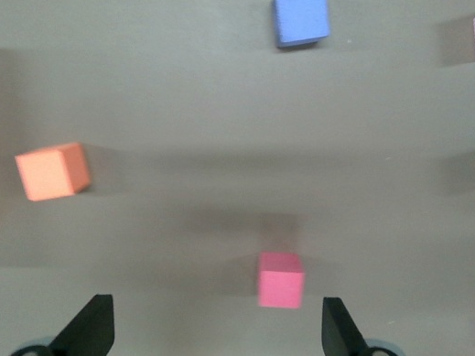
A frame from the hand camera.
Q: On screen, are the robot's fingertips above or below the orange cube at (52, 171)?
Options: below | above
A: below
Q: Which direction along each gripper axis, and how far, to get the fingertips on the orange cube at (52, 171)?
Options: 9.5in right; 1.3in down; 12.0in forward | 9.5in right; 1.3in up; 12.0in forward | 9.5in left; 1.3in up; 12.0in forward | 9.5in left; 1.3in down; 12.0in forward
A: 9.5in left; 1.3in up; 12.0in forward
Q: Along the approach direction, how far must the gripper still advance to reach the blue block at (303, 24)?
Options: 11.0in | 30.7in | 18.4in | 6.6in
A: 11.0in
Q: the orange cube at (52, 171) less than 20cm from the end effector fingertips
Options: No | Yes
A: No
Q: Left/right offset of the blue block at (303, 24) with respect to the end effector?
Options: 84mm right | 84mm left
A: 84mm right
